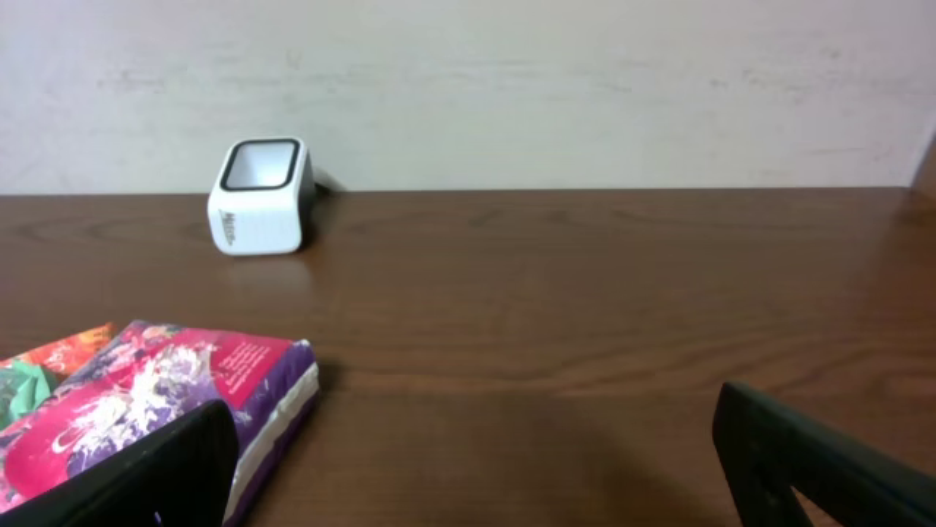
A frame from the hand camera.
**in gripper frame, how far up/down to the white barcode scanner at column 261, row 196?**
down by 6.2 centimeters

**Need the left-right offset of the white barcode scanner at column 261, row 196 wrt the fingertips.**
left by 19.8 centimeters

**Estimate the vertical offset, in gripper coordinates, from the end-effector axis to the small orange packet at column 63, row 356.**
down by 11.5 centimeters

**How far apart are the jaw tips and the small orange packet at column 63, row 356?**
about 34.3 centimeters

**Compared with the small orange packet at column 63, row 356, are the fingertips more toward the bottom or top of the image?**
bottom

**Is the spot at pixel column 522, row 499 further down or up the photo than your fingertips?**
down

